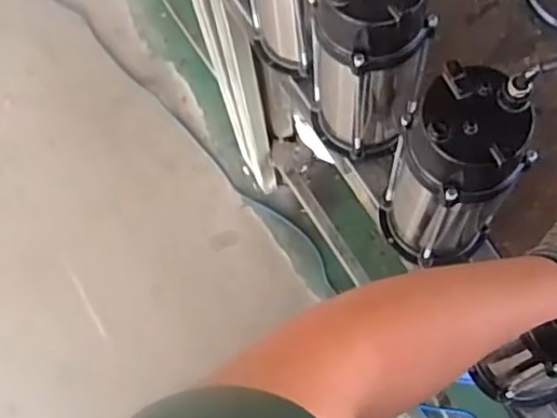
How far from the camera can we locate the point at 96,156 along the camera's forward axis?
72.75 inches

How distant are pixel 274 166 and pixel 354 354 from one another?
49.07 inches

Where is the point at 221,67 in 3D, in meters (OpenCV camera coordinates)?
(-0.106, -0.268, 1.354)

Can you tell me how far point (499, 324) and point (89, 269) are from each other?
1.418 meters

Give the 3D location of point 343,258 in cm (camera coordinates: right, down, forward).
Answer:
(15.3, 11.8, 150.1)

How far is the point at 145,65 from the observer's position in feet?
6.459

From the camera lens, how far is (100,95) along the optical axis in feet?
6.277

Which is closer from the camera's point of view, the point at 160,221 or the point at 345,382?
the point at 345,382

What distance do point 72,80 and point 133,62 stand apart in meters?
0.173

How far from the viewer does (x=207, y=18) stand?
1264mm

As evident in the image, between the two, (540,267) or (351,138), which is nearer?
(540,267)

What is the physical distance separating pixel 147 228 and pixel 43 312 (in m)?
0.332

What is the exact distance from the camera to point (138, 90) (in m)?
1.909

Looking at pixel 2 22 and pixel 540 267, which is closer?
pixel 540 267

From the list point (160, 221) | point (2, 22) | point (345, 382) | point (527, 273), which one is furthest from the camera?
point (2, 22)

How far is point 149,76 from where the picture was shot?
196.0 centimetres

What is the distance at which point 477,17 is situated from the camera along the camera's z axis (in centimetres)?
97.6

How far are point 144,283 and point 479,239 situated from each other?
1.050 metres

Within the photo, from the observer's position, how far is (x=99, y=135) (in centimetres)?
187.0

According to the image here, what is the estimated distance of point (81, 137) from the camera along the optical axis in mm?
1868

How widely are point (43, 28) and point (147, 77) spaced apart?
30.8 centimetres

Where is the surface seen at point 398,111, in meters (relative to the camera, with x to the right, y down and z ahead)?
(0.153, -0.119, 0.841)

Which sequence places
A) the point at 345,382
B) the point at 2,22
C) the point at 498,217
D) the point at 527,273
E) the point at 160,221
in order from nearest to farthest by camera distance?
the point at 345,382, the point at 527,273, the point at 498,217, the point at 160,221, the point at 2,22
